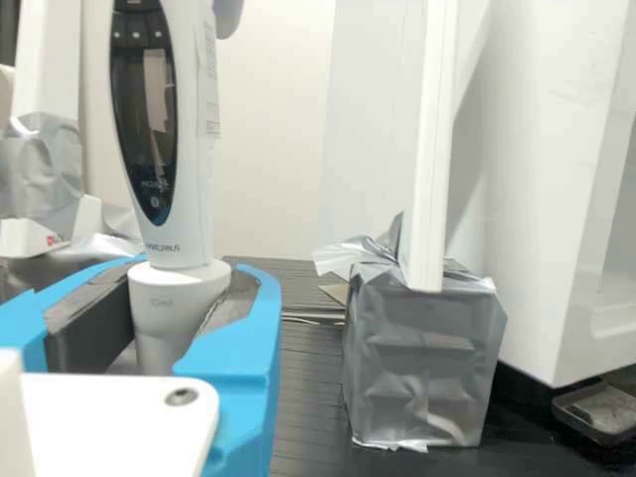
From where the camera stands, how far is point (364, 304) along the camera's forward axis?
27.6 cm

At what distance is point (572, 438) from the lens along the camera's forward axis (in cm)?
32.0

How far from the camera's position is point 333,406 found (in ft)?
1.120

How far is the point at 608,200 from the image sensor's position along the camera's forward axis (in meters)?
0.283

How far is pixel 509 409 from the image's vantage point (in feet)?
1.145

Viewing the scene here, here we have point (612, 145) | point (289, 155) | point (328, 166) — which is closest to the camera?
point (612, 145)

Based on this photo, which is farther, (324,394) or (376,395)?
(324,394)

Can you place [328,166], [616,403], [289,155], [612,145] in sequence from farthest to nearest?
[289,155] > [328,166] > [616,403] > [612,145]

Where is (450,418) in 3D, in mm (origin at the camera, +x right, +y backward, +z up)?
(87, -296, -123)

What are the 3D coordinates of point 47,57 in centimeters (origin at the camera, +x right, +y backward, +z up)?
(-18.3, -29.1, 12.1)

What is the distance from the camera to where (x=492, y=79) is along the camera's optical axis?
0.335 meters

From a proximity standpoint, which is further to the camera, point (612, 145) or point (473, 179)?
point (473, 179)

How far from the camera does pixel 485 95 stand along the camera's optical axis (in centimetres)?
34.2

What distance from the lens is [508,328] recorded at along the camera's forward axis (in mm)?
329

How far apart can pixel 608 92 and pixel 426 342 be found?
187 millimetres

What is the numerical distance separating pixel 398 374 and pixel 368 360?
0.023m

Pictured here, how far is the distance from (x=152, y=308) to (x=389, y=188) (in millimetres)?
353

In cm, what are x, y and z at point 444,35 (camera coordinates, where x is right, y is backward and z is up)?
(7.5, -26.7, 12.4)

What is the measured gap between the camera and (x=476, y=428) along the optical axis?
298 millimetres

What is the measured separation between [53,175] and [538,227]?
33.5 cm

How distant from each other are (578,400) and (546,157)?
18.2 cm

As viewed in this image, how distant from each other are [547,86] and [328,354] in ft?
0.970

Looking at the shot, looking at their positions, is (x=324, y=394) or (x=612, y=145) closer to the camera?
(x=612, y=145)
